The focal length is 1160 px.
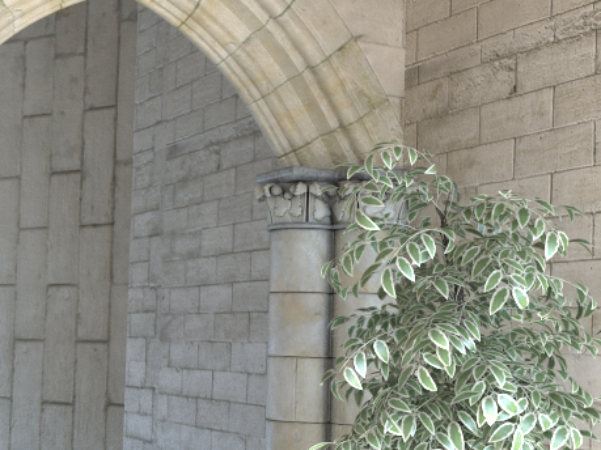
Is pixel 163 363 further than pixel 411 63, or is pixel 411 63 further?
pixel 163 363

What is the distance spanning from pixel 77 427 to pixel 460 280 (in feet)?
13.1

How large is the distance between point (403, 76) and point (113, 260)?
2680 millimetres

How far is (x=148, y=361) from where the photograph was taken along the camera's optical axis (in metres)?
6.09

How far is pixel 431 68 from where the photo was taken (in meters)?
4.20

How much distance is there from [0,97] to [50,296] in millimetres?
1326

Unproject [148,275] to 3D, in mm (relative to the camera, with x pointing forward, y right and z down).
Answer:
(6175, -813, 270)

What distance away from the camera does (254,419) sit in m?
5.07

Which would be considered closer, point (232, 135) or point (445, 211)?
point (445, 211)

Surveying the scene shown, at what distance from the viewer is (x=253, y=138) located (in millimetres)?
5282

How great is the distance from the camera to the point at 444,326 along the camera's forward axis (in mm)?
2734

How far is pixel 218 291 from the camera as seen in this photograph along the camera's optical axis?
5.47 m

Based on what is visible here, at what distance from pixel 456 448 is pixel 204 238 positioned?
302 centimetres

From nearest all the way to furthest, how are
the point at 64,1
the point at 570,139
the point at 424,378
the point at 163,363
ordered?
the point at 424,378 → the point at 570,139 → the point at 64,1 → the point at 163,363

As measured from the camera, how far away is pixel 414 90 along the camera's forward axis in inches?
168

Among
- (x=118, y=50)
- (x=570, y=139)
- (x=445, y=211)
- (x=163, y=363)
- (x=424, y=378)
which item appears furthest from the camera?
(x=118, y=50)

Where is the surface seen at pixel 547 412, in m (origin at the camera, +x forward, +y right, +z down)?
(2.73, 0.56, 0.43)

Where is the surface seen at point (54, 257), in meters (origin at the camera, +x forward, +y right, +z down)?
(6.70, -1.44, 0.19)

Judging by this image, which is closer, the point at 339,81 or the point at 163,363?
the point at 339,81

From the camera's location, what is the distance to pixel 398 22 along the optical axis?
4.33 metres

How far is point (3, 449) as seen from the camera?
6.76 metres

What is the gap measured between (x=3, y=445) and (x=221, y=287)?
219 centimetres

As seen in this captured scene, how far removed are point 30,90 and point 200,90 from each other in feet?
5.33
